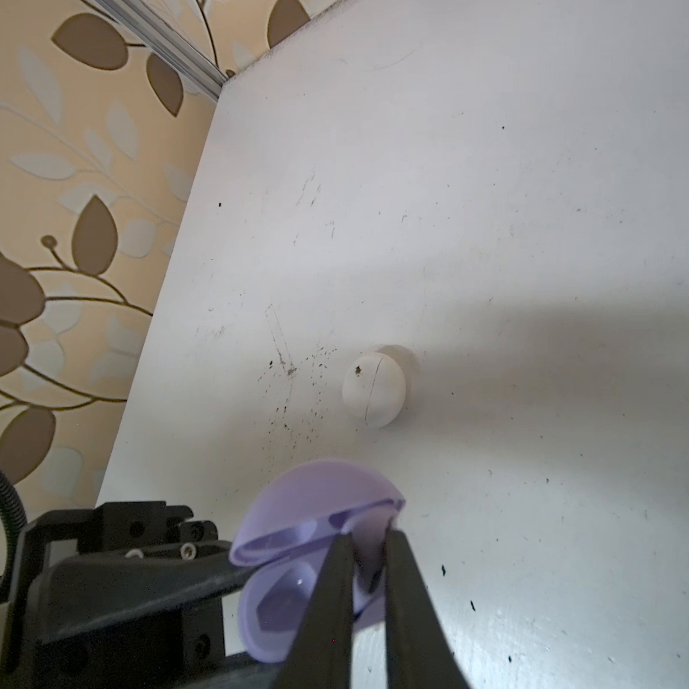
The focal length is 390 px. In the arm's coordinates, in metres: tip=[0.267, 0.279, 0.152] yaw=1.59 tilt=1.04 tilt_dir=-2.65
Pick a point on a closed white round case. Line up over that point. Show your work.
Closed white round case: pixel (374, 390)
Going straight down, the gripper lands at: (378, 552)
Error right in the image ≈ -0.084 m
Error up in the image ≈ 0.080 m
Image right, in the arm's axes = (cos(yaw), sin(yaw)) = (cos(1.59), sin(1.59)) = (-0.019, 1.000)
Image up, in the arm's axes = (-sin(yaw), cos(yaw)) = (-1.000, -0.019)
Move = error right * image right + error up * image up = -0.084 * (-0.019, 1.000) + 0.080 * (-1.000, -0.019) = (-0.078, -0.086) m
Goal = tip + move = (0.267, 0.279) + (-0.078, -0.086) = (0.189, 0.193) m
Length of the move = sqrt((-0.078)^2 + (-0.086)^2) = 0.116 m
Lined up already (within 0.02 m)? 0.116 >= 0.02, so no
